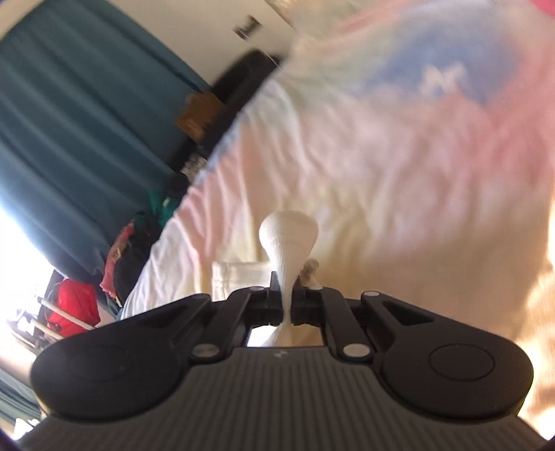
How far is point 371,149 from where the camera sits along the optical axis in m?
0.252

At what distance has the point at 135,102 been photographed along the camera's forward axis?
1.214 metres

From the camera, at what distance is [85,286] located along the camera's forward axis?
998 mm

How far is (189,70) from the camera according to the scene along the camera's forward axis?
134.6 centimetres

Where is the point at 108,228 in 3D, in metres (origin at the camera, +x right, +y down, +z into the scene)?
(-0.965, 0.061, 1.200)

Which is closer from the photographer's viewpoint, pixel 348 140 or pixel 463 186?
pixel 463 186

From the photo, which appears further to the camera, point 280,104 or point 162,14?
point 162,14

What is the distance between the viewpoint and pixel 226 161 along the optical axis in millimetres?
493

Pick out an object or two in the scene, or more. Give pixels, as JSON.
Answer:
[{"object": "cream garment", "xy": [288, 239]}]

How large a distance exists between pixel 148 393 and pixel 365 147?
0.275 meters

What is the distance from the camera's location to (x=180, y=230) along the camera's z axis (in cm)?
47.0

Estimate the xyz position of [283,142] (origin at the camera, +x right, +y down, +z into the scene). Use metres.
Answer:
(0.001, -0.119, 0.394)

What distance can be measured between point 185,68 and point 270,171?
4.652ft

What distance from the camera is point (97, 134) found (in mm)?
1127

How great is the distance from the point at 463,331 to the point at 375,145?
0.228m

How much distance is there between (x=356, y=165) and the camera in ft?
0.842

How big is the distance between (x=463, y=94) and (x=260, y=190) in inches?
11.10

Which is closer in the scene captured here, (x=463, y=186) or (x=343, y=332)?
(x=343, y=332)
